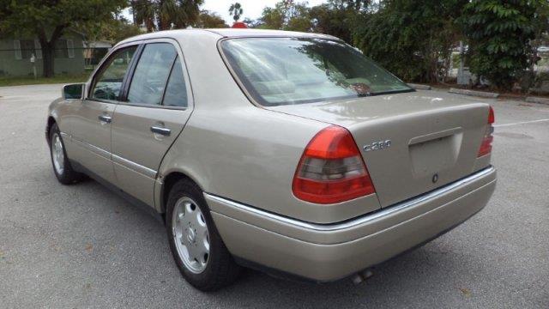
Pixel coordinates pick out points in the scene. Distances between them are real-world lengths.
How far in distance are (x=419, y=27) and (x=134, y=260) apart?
54.0 ft

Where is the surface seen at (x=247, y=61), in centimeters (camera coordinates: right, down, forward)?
(-17, -59, 294)

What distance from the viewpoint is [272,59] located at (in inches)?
120

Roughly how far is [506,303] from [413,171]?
3.54 feet

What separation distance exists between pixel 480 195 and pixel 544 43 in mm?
12977

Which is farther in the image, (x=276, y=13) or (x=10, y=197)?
(x=276, y=13)

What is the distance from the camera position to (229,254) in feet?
8.96

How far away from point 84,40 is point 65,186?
33.1 meters

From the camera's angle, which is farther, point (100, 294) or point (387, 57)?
point (387, 57)

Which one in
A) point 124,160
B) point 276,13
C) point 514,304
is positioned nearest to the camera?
point 514,304

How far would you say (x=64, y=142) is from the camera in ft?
15.9

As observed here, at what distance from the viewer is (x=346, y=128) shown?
221cm

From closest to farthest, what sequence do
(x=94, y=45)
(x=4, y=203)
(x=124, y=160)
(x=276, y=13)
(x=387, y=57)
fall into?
1. (x=124, y=160)
2. (x=4, y=203)
3. (x=387, y=57)
4. (x=276, y=13)
5. (x=94, y=45)

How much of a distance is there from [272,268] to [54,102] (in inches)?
154

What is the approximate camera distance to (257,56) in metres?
3.03

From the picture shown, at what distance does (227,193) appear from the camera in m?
2.52

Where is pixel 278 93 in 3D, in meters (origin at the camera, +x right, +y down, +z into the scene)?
(0.02, -0.37, 2.77)

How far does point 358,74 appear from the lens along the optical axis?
330cm

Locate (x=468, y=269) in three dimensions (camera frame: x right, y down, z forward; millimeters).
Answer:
(1356, 805, 3225)

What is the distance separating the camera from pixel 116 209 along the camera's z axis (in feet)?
14.7

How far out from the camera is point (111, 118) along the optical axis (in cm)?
371

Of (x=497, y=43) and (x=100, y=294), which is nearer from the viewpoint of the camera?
(x=100, y=294)

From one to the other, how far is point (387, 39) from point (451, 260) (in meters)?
16.4
